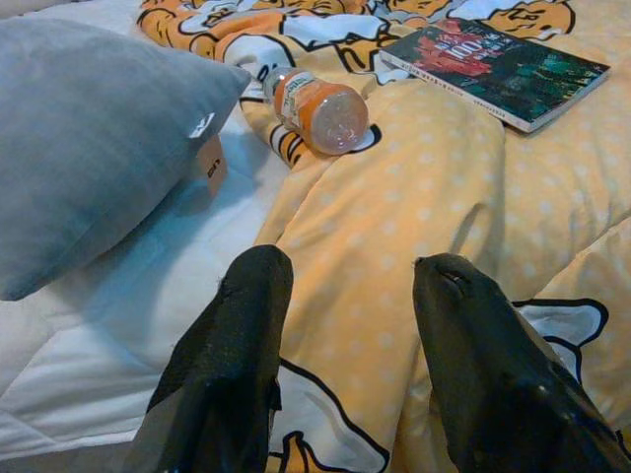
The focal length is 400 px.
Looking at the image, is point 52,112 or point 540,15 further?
point 540,15

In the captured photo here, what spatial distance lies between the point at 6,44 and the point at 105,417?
0.328 meters

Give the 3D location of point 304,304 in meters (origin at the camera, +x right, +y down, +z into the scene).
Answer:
(-0.013, 0.052, 0.314)

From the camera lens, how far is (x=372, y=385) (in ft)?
0.993

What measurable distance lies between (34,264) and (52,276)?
0.016m

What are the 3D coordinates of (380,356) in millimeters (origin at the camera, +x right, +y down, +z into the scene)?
(44, 87, 296)

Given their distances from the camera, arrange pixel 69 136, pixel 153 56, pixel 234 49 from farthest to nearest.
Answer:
pixel 234 49 → pixel 153 56 → pixel 69 136

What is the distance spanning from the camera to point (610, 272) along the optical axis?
0.329 m

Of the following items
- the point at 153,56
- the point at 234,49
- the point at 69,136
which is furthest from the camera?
the point at 234,49

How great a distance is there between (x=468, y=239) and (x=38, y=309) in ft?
1.208

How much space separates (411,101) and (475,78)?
0.348 feet

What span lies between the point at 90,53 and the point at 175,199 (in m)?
0.143

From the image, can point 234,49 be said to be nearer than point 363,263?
No

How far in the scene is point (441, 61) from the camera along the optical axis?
0.459 metres

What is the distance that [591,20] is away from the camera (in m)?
0.514

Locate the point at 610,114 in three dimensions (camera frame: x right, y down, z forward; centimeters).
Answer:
(27.5, -11.8, 37.9)

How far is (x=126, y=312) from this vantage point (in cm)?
34.7

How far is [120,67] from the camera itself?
0.323 metres

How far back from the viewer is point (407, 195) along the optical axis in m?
0.310

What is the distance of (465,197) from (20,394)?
40.8 cm

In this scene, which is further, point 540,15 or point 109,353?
point 540,15

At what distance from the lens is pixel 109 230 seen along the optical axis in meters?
0.312

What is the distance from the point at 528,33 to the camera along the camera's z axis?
0.520m
